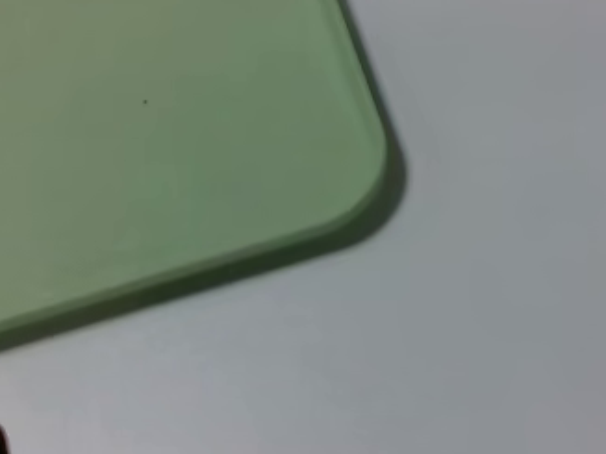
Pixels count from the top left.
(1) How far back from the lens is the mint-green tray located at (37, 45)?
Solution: Looks like 46 centimeters.
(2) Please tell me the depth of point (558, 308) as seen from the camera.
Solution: Approximately 37 centimeters.
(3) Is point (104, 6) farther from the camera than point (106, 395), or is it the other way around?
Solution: Point (104, 6), by depth.
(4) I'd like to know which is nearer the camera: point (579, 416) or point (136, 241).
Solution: Point (579, 416), I think.
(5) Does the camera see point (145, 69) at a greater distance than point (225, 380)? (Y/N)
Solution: Y
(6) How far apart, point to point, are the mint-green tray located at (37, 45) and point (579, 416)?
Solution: 26 centimeters or so.
